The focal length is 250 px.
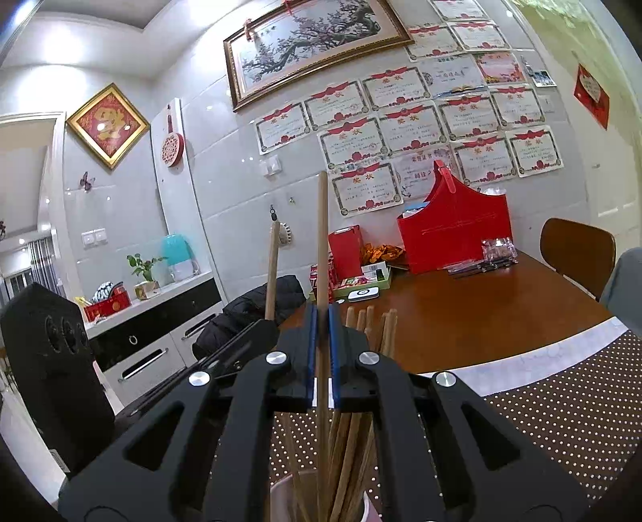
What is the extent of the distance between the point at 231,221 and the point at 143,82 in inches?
56.17

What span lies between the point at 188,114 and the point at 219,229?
0.777 metres

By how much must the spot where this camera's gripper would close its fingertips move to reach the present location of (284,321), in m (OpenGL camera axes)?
(-0.119, -0.192, -0.611)

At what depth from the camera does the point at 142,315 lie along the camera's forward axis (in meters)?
0.868

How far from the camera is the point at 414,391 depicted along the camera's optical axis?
6.4 cm

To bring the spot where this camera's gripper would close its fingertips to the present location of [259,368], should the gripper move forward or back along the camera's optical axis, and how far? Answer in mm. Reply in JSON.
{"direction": "back", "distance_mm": 59}

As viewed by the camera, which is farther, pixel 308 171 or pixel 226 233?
pixel 226 233

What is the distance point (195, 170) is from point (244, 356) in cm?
145.6

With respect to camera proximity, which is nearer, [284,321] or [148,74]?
[284,321]

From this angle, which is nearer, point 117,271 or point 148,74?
point 117,271

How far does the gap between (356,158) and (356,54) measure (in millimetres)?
507

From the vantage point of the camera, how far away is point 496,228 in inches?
26.63

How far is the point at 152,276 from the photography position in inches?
43.53

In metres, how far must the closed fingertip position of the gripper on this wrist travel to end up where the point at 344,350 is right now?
0.049

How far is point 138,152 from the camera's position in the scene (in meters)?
1.212

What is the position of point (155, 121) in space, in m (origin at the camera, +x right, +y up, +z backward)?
(-1.160, 0.884, -1.260)

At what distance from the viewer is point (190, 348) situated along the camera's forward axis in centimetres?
106.1

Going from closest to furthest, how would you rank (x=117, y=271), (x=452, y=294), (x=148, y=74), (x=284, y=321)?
(x=452, y=294) → (x=284, y=321) → (x=117, y=271) → (x=148, y=74)

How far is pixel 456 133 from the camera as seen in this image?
2.671ft

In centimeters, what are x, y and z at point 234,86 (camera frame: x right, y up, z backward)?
(-47.3, 87.1, -106.0)

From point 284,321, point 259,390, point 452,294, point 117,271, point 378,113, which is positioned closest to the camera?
point 259,390

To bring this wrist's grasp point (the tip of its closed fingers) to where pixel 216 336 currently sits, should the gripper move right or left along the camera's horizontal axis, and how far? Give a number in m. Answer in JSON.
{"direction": "left", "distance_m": 0.300}

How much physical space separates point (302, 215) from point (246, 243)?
0.361 m

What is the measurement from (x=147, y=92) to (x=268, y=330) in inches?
81.94

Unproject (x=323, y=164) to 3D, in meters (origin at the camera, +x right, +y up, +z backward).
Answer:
(0.005, 0.363, -1.031)

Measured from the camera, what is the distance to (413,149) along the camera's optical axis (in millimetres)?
893

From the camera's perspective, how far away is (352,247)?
0.928 meters
